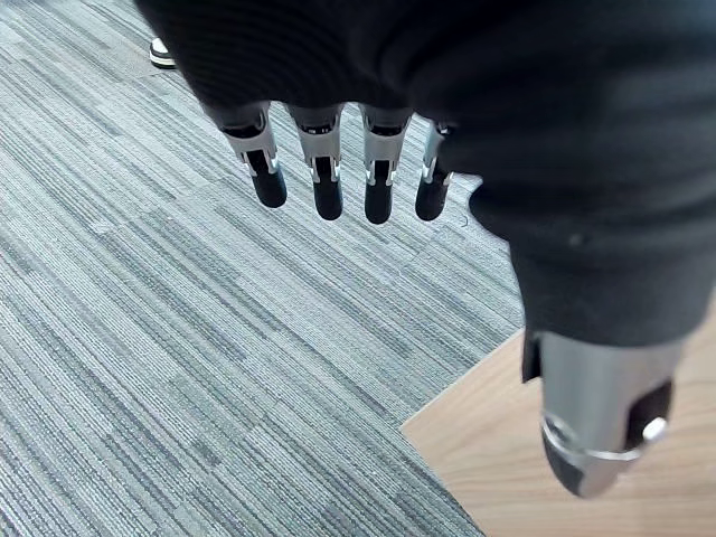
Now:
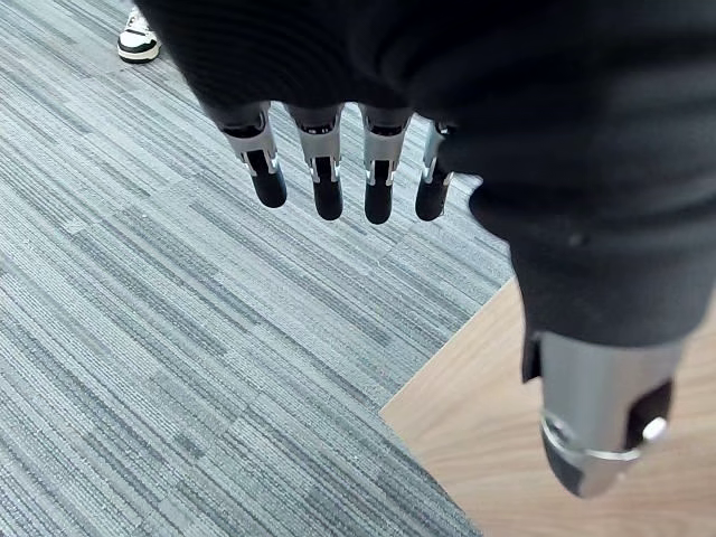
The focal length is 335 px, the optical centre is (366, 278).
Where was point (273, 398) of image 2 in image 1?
[291, 407]
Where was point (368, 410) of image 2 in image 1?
[387, 424]
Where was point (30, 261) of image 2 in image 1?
[57, 259]
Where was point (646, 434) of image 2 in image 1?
on the gripper
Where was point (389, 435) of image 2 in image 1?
[409, 451]
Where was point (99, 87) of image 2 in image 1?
[130, 92]
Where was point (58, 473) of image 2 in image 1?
[76, 475]
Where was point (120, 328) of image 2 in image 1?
[142, 329]
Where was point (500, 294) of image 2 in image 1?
hidden
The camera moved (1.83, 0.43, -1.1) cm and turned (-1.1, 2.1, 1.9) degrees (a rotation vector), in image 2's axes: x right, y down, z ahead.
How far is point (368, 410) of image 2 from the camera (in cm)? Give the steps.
Match in image 1: (387, 424)
Lens distortion: small
With the camera's turn undone = (387, 424) rotated by (1.1, -2.1, -1.9) degrees = (379, 416)
Disparity in x = 379 − 368 = 11 px
Pixels from centre = 379 − 366 = 13 px
Depth = (focal length × move right − pixels from centre × move ahead) ÷ disparity = (335 × 1.83 − 13 × (-1.1)) ÷ 11 = (613.05 − (-14.3)) ÷ 11 = 627.35 ÷ 11 = 57.0 cm
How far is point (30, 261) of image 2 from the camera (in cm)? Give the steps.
Match in image 1: (57, 259)
Lens distortion: small
With the camera's turn undone = (57, 259) rotated by (1.1, -2.1, -1.9) degrees = (33, 263)
Disparity in x = 33 − 30 = 3 px, too small to triangulate
Depth ≈ 57.9 cm
